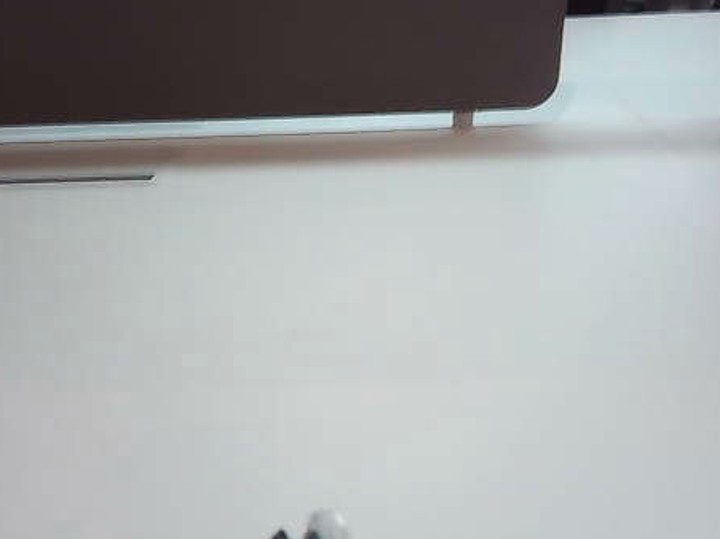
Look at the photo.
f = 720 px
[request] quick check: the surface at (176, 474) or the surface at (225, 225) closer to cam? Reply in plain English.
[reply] The surface at (176, 474) is the nearer one.
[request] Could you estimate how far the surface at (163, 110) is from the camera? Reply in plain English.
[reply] Estimated at 81.6 cm.
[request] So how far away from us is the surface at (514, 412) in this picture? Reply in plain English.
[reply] The depth is 37.4 cm.
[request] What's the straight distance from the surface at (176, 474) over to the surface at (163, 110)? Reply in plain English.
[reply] Estimated: 56.1 cm.
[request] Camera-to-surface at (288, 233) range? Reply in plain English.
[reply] The camera is 58.8 cm from the surface at (288, 233).
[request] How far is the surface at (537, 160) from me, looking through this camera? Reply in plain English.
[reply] Roughly 71.9 cm from the viewpoint.
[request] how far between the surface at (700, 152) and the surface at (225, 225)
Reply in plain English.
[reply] Around 46.9 cm.
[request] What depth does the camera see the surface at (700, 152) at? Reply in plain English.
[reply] It's roughly 71.6 cm from the lens.
